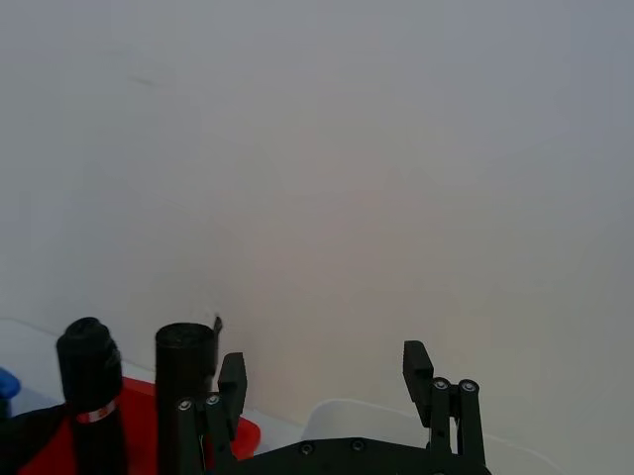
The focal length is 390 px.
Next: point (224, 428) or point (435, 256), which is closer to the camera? It looks like point (224, 428) is nearer.
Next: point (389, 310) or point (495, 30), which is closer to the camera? It looks like point (495, 30) is nearer.
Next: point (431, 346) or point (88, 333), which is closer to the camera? It looks like point (88, 333) is nearer.
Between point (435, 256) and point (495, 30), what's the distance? Around 180 millimeters, point to point.
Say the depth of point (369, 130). Approximately 329 millimeters.
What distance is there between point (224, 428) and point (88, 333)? Close to 224 millimeters.
